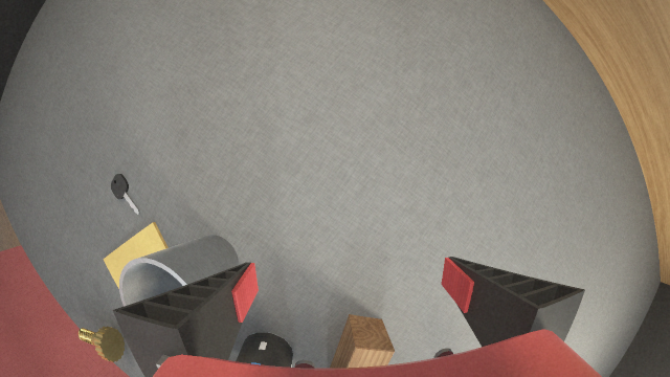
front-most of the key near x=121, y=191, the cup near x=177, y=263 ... The cup
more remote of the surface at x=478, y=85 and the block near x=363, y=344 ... The surface at x=478, y=85
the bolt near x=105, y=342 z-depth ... 7.1 in
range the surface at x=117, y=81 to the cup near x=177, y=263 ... 9.2 in
